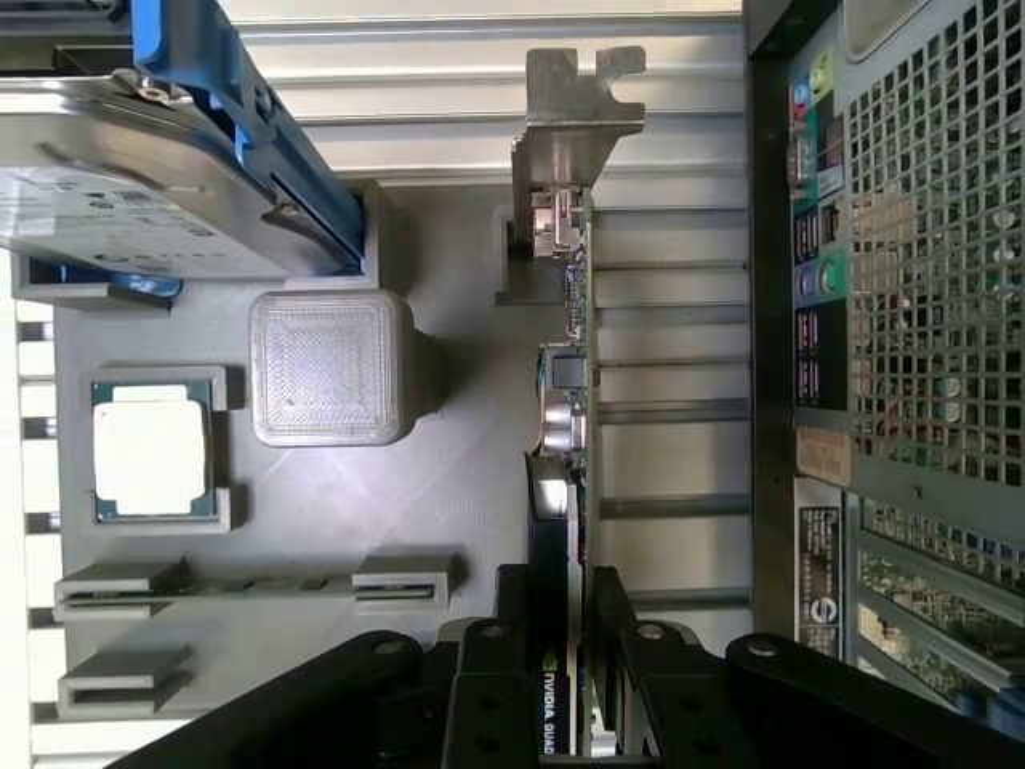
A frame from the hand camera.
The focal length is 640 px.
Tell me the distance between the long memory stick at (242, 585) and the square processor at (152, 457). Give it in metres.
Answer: 0.060 metres
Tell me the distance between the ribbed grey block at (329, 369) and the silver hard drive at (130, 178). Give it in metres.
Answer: 0.069 metres
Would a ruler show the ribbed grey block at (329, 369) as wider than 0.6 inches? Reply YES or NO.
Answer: YES
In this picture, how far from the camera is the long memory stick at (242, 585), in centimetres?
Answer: 24.5 centimetres
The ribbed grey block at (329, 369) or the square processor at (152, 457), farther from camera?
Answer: the square processor
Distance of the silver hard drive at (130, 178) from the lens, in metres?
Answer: 0.137 metres
